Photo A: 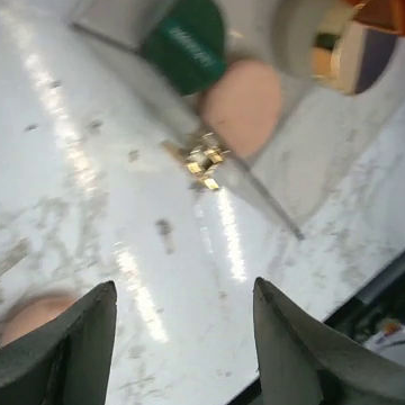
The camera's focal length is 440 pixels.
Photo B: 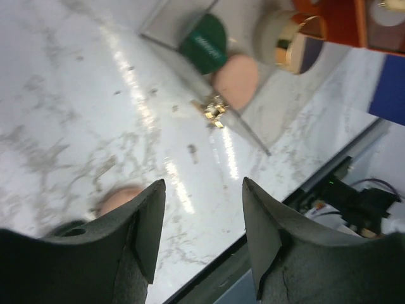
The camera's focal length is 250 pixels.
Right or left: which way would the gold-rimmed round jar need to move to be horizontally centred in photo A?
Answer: left
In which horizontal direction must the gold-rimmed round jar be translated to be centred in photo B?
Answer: left
